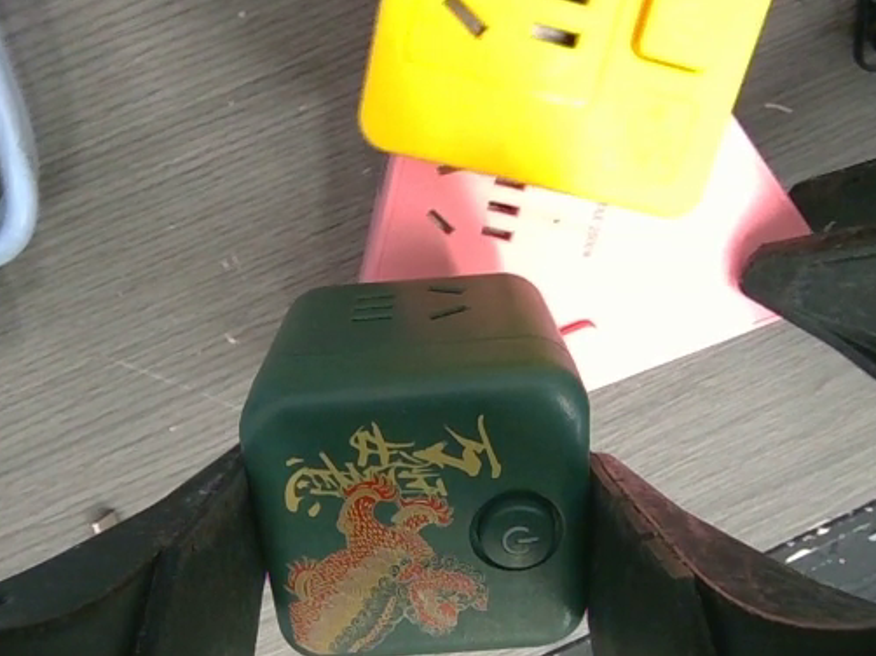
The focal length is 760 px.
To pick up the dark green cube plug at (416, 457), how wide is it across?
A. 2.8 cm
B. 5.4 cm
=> B. 5.4 cm
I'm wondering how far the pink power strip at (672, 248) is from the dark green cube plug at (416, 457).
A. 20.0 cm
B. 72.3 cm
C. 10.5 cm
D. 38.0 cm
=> C. 10.5 cm
